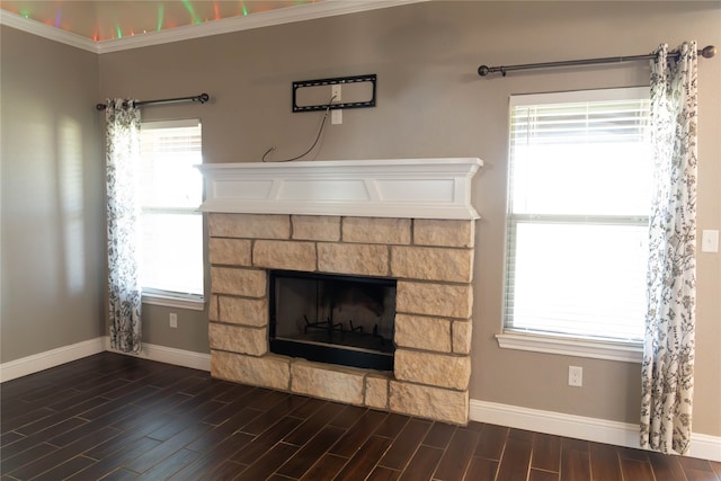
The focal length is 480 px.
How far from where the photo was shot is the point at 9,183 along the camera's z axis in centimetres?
370

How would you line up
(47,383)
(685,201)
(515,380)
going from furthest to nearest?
(47,383)
(515,380)
(685,201)

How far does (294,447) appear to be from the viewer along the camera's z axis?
2734 millimetres

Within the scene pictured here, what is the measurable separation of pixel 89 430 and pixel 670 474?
332 centimetres

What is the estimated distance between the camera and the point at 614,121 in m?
2.77

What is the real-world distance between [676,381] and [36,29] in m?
5.06

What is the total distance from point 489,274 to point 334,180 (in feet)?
3.91

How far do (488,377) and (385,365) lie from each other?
689mm

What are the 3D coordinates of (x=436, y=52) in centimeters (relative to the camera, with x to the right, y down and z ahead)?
(49, -122, 308)

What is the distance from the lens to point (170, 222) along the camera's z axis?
4125mm

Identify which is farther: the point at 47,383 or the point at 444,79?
the point at 47,383

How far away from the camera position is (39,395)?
3.43 metres

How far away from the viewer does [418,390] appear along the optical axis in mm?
3119

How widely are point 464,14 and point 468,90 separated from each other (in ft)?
1.56

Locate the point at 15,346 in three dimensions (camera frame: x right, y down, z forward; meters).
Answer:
(-2.73, 0.84, 3.77)

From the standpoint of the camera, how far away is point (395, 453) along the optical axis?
2689 mm

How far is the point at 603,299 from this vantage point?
2.85m

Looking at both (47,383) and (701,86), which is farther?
(47,383)

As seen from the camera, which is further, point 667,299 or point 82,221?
point 82,221

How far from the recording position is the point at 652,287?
261 centimetres

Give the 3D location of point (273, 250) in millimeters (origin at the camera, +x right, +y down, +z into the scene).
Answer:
(-645, 75, 3525)

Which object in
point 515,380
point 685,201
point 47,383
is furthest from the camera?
point 47,383

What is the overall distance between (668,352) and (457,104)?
187 cm
